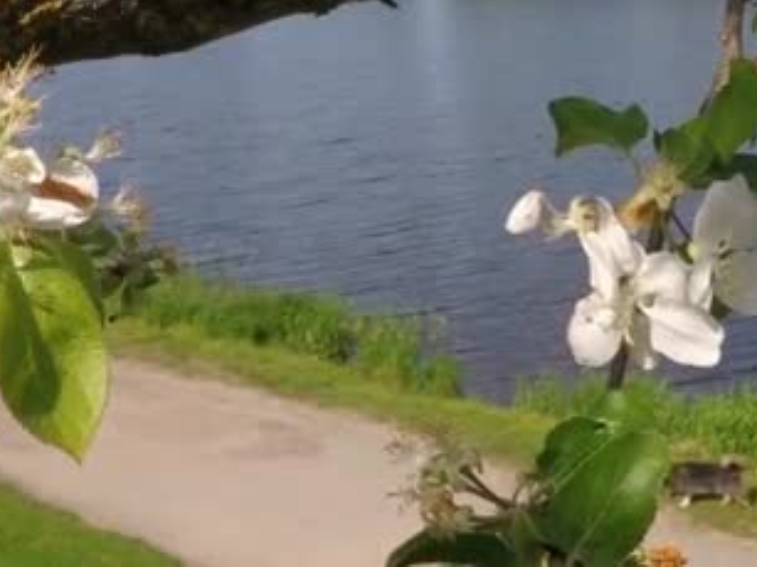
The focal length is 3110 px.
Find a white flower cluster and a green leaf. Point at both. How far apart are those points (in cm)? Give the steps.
White flower cluster: at (666, 277), depth ≈ 86.0 cm
Green leaf: at (43, 343), depth ≈ 82.3 cm
Difference across the image ≈ 16.5 cm
Depth difference = 86.0 − 82.3 = 3.7 cm
Distance = √(difference across the image² + depth difference²) = √(16.5² + 3.7²) = 16.9 cm
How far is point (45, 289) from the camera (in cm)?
82.3
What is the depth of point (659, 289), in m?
0.859
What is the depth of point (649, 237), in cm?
87.7
